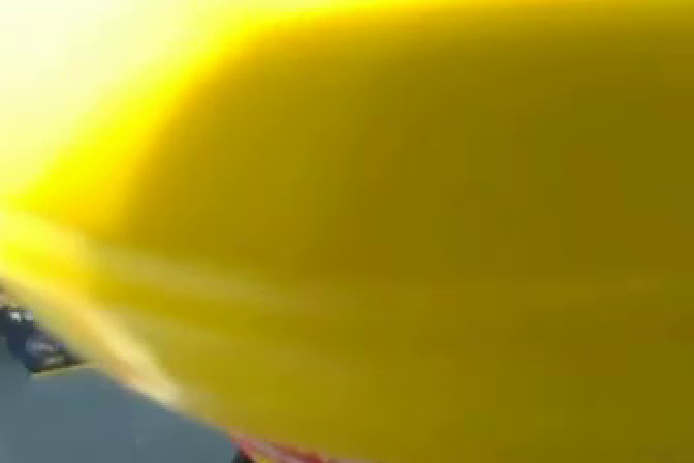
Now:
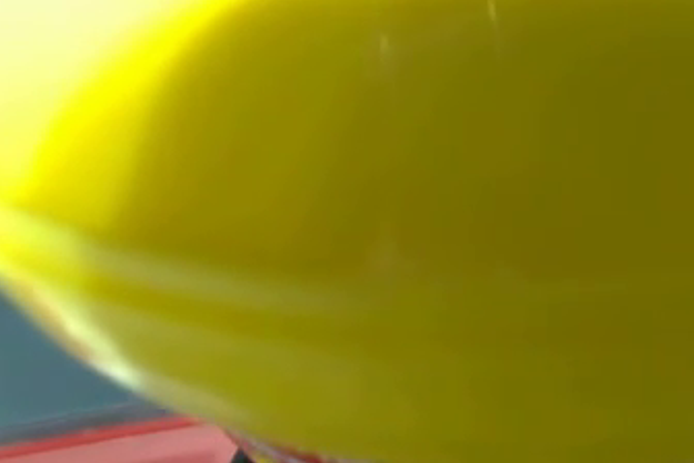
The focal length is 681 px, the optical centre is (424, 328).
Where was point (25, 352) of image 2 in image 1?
out of view
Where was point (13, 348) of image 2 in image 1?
out of view
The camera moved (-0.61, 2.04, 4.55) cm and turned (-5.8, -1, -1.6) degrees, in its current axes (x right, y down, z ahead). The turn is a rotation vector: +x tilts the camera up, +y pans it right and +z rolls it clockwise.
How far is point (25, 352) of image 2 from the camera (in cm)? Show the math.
Same point in image 1: out of view, so can't triangulate
Depth by eye: about 31.7 cm
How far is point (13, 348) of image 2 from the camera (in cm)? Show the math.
Same point in image 1: out of view, so can't triangulate
Depth by eye: about 32.0 cm
